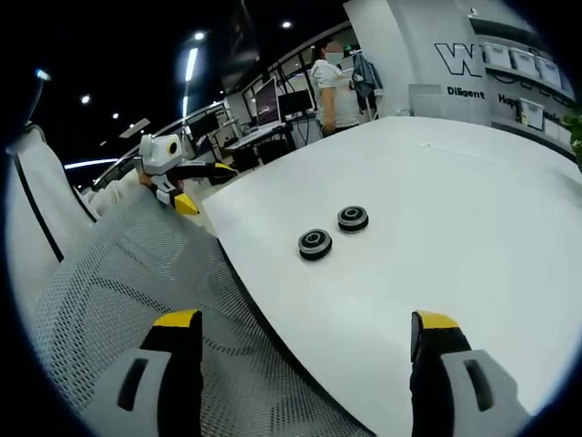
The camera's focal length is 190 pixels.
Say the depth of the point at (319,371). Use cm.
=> 12.7 cm.
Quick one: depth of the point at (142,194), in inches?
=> 9.9 in.
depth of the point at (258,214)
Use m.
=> 0.389 m.
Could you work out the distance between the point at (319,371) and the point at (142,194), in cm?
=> 36.3 cm.
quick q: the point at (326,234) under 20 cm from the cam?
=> No.
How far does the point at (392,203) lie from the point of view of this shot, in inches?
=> 11.1 in.
